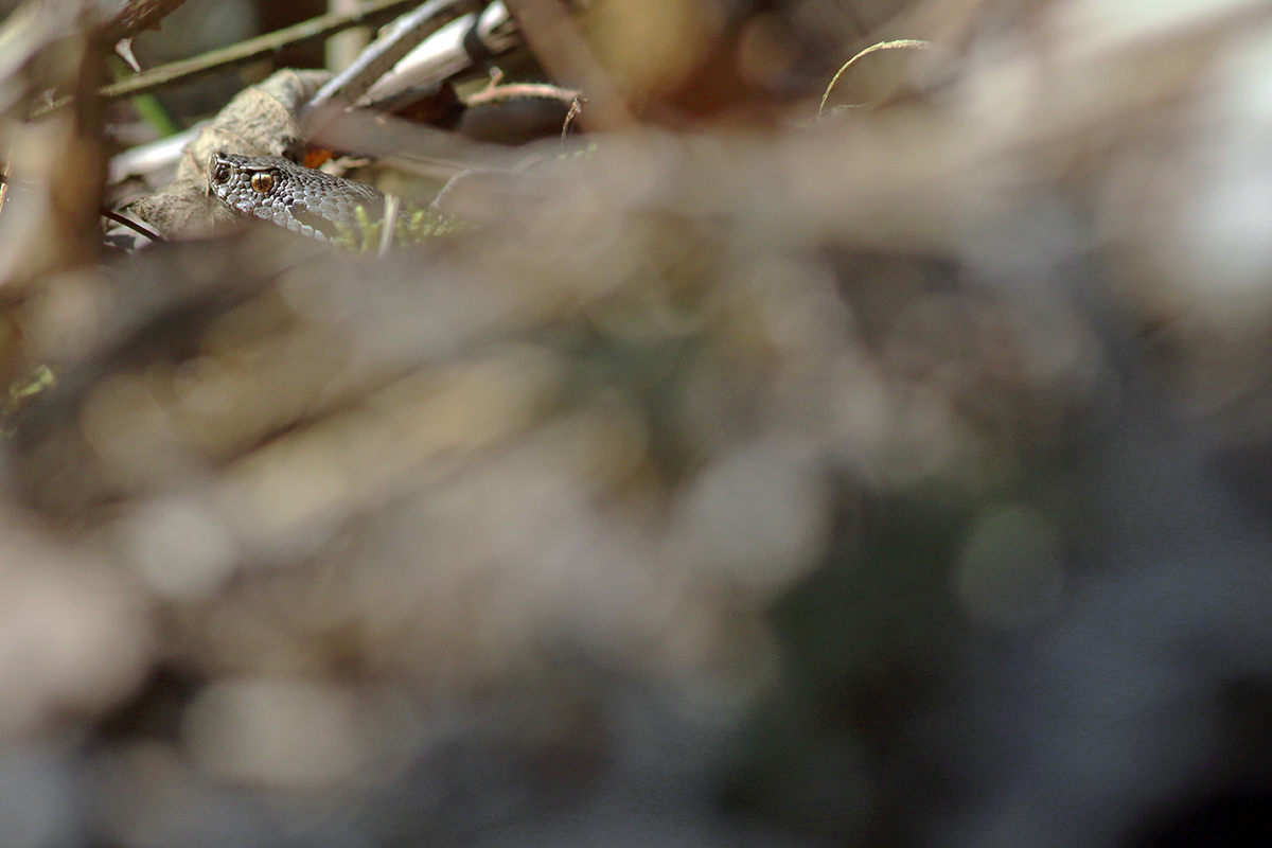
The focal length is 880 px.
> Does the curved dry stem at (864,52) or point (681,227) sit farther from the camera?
The curved dry stem at (864,52)
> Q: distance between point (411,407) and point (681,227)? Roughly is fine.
5 centimetres
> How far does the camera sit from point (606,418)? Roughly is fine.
12 centimetres
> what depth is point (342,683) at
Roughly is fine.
13 centimetres
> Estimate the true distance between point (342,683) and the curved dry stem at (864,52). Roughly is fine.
12 centimetres
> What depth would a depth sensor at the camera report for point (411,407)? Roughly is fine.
12 centimetres
